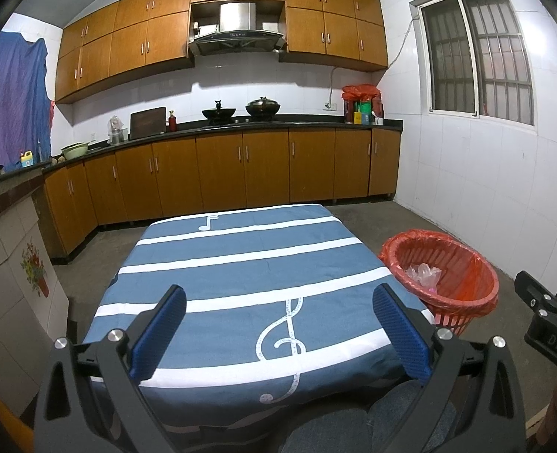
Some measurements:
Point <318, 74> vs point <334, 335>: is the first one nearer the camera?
no
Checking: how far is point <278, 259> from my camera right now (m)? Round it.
0.4 m, roughly.
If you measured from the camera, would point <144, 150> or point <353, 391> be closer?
That would be point <353, 391>.
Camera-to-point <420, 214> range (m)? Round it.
Its depth is about 1.8 m.
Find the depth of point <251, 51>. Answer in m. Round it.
Roughly 1.8 m from the viewpoint.
